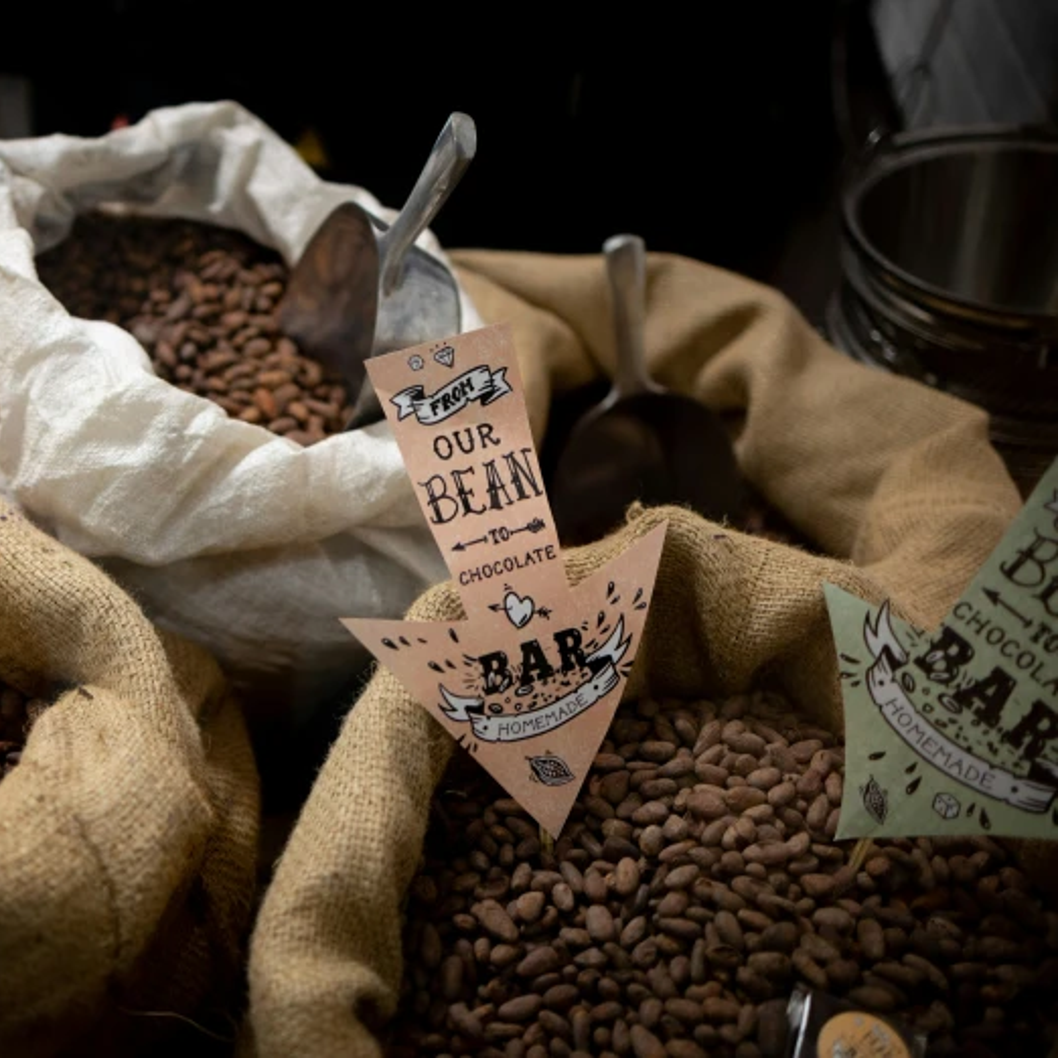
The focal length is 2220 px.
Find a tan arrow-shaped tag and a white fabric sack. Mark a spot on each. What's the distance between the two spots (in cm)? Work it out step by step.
Tan arrow-shaped tag: pixel (503, 582), depth ≈ 97.3 cm
White fabric sack: pixel (136, 432), depth ≈ 107.9 cm
Gap across the image ≈ 18.1 cm
Depth gap = 107.9 - 97.3 = 10.6 cm
Total distance = sqrt(gap across the image^2 + depth gap^2) = sqrt(18.1^2 + 10.6^2) = 21.0 cm
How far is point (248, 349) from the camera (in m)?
1.215
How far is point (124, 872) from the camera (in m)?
0.892
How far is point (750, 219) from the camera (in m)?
1.553
